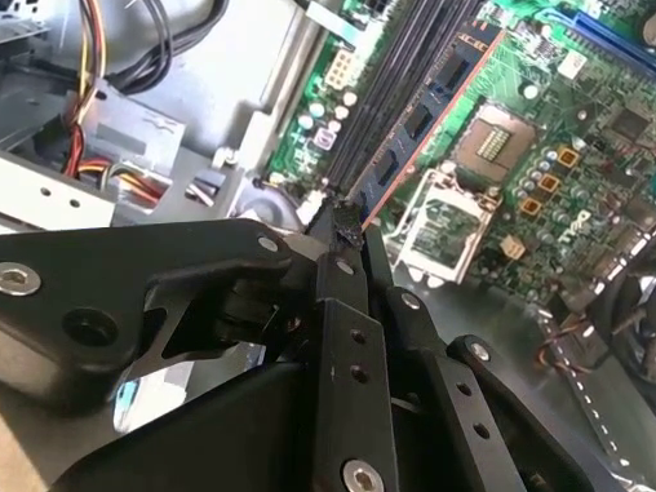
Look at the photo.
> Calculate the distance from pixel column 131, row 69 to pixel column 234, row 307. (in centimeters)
23.1
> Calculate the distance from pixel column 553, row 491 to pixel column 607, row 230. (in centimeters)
30.1
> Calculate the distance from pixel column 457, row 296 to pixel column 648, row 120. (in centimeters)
15.6
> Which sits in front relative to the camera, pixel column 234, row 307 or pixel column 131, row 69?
pixel column 234, row 307
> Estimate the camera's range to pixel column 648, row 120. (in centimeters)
30.7
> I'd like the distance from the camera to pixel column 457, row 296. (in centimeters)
34.6
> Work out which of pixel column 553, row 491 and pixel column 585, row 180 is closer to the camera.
pixel column 553, row 491
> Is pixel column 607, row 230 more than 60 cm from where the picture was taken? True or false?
false
